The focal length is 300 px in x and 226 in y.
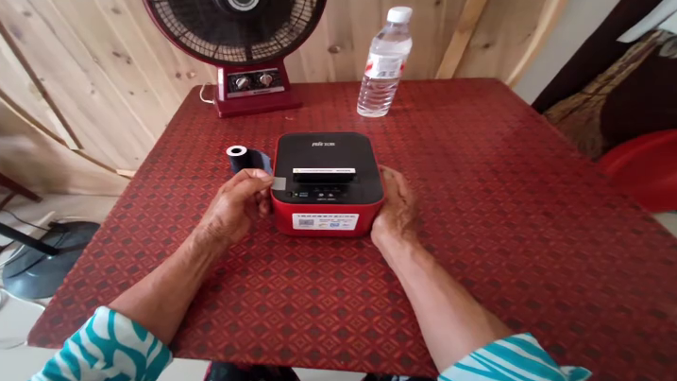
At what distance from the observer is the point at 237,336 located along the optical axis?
0.30 metres

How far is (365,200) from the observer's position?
338 mm

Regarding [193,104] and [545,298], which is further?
[193,104]

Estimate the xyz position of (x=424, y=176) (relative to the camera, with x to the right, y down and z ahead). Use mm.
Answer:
(127, -30, 506)

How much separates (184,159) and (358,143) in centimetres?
30.5

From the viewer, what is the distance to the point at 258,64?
1.888 ft

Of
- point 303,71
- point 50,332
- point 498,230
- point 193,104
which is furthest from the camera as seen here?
point 303,71

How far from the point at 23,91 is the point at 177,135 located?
0.82 metres

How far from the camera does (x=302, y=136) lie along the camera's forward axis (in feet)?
1.32

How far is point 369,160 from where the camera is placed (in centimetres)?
37.6

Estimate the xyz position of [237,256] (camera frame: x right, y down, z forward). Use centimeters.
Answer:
(-12.5, 10.9, 36.2)

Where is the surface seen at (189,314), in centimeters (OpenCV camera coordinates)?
(-15.9, 17.7, 30.6)

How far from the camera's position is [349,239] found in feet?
1.32

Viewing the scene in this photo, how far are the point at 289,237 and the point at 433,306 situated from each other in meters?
0.18

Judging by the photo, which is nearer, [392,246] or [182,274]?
[182,274]

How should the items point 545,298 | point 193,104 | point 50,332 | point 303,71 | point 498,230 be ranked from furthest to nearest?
point 303,71 → point 193,104 → point 498,230 → point 545,298 → point 50,332

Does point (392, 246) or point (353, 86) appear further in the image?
point (353, 86)

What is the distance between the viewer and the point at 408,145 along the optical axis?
0.56 metres

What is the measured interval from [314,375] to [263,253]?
100.5 cm

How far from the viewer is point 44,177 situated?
1.21 meters

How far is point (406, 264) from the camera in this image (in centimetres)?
34.0

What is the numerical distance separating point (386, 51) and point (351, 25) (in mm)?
320

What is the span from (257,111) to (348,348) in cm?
54.9
